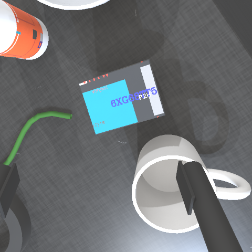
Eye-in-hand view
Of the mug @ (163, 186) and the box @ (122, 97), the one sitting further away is the mug.
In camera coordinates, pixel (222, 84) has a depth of 28.1 cm.
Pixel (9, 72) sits 30.4 cm from the camera.
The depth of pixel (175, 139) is 27.2 cm.
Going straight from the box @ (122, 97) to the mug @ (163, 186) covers 13.4 cm.
